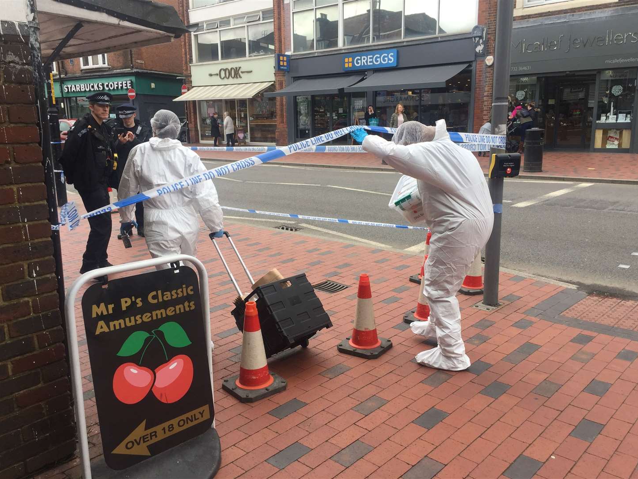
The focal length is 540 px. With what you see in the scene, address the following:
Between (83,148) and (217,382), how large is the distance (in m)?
3.32

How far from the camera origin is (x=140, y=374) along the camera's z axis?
2776 millimetres

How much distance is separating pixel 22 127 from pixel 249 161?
129 cm

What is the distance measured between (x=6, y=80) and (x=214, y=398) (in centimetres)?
226

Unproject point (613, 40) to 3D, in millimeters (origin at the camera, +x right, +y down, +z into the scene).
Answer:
(9902, -6674, 18184)

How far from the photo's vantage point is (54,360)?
2.77m

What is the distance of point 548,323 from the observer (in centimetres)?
488

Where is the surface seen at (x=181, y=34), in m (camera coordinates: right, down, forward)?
(-1.15, -1.70, 4.51)

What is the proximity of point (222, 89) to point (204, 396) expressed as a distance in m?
28.6

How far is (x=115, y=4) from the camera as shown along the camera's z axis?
12.5ft

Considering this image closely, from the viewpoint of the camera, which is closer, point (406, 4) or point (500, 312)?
point (500, 312)

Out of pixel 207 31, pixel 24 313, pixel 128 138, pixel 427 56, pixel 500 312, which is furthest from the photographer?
pixel 207 31

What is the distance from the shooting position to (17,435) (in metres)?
2.67

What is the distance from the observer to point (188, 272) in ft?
9.68

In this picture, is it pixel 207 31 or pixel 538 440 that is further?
pixel 207 31

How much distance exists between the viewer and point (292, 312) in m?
4.00

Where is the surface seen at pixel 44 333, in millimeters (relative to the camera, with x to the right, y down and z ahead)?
(-1375, 472, 2717)

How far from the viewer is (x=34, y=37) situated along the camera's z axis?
265 cm

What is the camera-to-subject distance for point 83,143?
5.81m

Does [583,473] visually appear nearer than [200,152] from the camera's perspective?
Yes

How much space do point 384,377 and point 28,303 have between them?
240 centimetres

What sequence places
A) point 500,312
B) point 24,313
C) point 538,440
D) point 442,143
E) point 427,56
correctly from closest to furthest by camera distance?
point 24,313 → point 538,440 → point 442,143 → point 500,312 → point 427,56

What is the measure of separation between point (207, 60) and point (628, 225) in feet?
89.0
